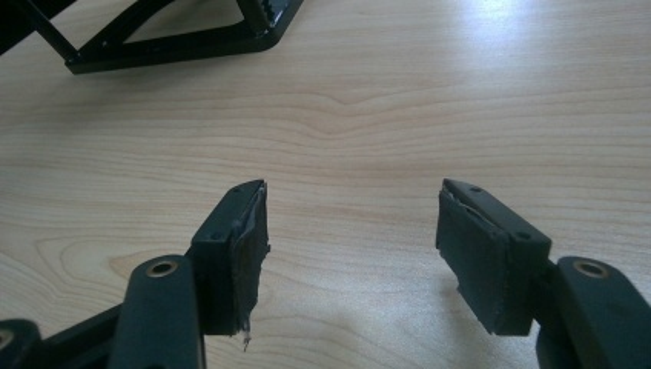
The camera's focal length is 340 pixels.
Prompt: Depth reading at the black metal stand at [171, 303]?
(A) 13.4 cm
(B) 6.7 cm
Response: (B) 6.7 cm

